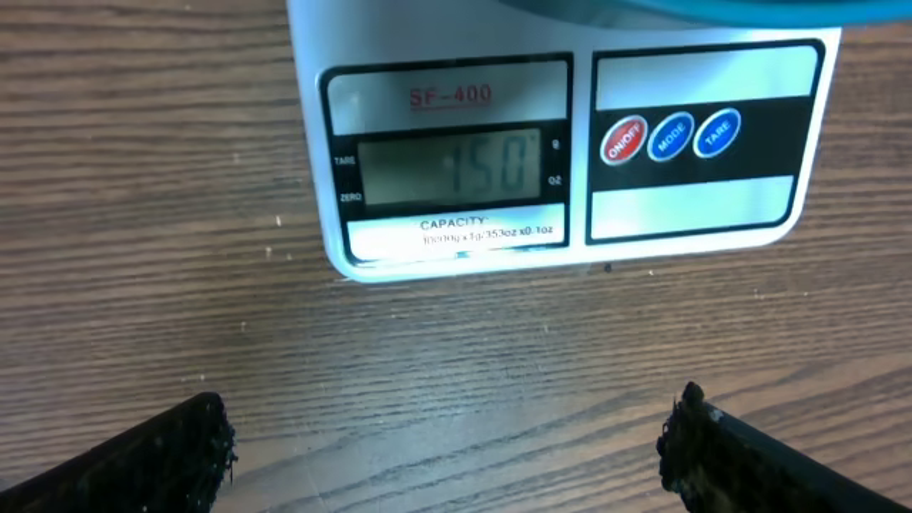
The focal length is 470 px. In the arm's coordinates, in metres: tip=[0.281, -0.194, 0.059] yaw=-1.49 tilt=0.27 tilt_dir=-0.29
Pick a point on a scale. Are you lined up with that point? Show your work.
Scale: at (533, 140)
Spot straight below the gripper: (435, 315)
Gap right in the picture ≈ 0.027 m
Gap up in the picture ≈ 0.058 m
Picture right, in the arm's axes = (cos(yaw), sin(yaw)) = (cos(-1.49), sin(-1.49)) = (0.081, -0.997)
Picture up, in the arm's axes = (-sin(yaw), cos(yaw)) = (0.997, 0.081)
Move = gap right × picture right + gap up × picture up = 0.027 × (0.081, -0.997) + 0.058 × (0.997, 0.081) = (0.060, -0.022) m
New position = tip + move = (0.281, -0.194) + (0.060, -0.022) = (0.341, -0.216) m
Length of the move = √(0.060² + (-0.022)²) = 0.064 m
Lined up (within 0.02 m)? 0.064 ≥ 0.02, so no
